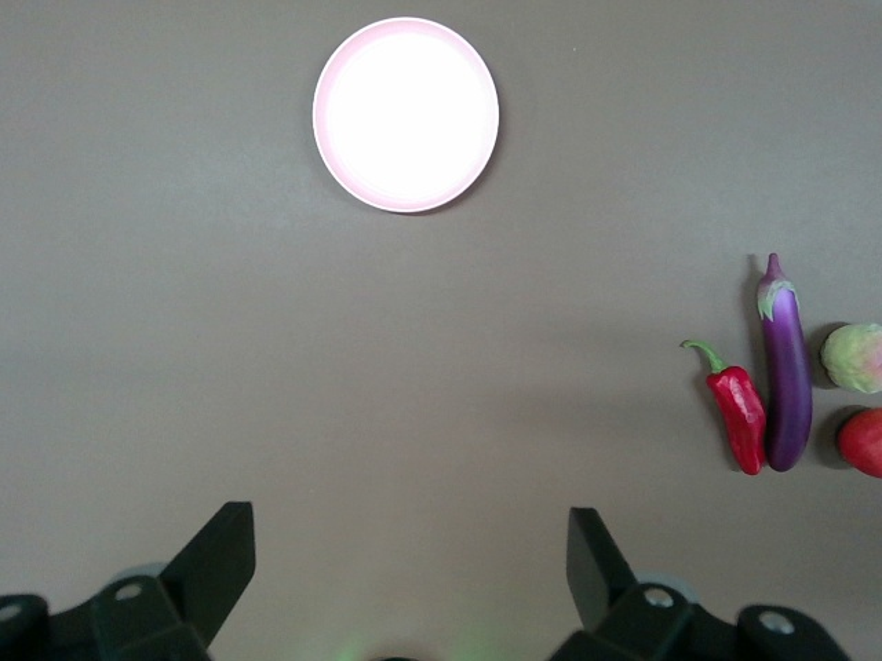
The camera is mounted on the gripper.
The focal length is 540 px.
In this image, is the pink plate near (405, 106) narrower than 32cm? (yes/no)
yes
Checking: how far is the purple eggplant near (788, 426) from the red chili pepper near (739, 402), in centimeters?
6.5
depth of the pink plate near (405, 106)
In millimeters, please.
580
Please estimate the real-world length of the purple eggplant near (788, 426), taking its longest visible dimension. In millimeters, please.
231
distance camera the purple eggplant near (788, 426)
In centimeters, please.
59.6
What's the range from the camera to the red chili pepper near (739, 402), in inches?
23.3
